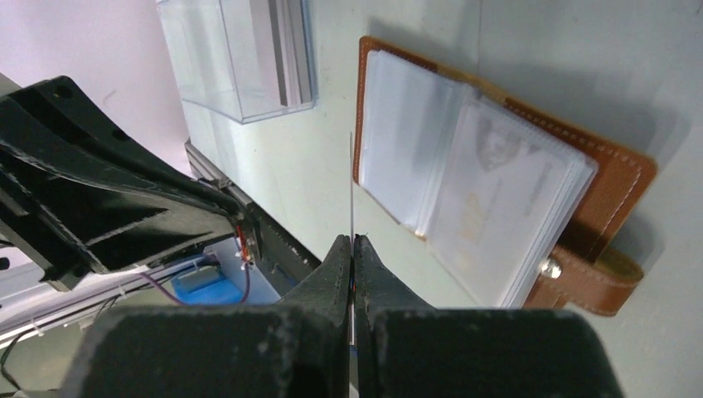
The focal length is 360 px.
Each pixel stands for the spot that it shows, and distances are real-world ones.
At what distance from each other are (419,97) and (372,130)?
4.4 cm

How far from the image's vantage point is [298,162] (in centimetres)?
34.5

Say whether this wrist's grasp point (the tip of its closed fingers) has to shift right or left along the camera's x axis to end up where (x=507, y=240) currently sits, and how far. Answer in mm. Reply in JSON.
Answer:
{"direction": "right", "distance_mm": 67}

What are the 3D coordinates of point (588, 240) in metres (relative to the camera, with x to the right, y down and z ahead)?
(0.085, 0.015, 0.129)

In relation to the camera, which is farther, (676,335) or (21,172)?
(21,172)

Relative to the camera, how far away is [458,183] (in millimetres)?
176

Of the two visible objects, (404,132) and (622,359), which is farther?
(404,132)

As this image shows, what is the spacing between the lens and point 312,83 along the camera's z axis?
0.280 m

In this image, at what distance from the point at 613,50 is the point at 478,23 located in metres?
0.055

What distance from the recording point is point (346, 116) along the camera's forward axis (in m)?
0.255

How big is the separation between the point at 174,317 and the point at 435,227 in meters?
0.179

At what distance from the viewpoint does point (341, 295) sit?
0.276ft

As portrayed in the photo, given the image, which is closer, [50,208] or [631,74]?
[631,74]

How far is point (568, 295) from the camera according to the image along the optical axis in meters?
0.138

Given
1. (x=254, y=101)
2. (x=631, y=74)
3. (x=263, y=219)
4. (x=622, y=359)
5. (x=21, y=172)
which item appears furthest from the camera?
(x=263, y=219)

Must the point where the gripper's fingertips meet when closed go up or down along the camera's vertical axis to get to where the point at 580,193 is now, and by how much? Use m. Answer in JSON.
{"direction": "up", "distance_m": 0.020}

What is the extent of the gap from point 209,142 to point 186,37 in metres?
0.167

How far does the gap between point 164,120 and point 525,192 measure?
0.789 m

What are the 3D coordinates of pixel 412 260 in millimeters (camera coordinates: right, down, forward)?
(40, 41, 245)

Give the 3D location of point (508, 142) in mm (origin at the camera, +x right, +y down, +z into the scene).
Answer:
(62, -23, 142)

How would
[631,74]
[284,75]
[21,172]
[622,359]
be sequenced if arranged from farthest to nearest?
[284,75], [21,172], [622,359], [631,74]

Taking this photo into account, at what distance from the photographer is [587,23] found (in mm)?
121

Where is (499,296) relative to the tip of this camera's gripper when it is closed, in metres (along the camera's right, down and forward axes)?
(0.068, 0.027, 0.015)

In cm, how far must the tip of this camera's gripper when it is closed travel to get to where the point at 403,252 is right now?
10.8

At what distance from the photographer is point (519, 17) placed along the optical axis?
0.456 ft

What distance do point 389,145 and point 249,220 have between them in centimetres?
35.7

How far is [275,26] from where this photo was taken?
26.1cm
